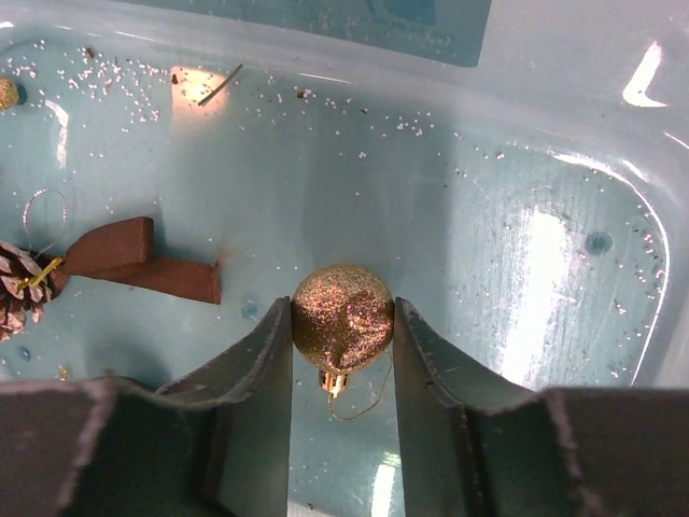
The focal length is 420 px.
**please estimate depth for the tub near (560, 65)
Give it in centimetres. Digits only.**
13.0

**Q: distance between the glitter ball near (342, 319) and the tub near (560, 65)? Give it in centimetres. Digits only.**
10.5

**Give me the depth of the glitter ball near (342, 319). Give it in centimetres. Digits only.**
13.3

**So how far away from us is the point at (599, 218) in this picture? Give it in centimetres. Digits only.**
13.9

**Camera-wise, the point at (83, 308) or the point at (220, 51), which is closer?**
point at (220, 51)

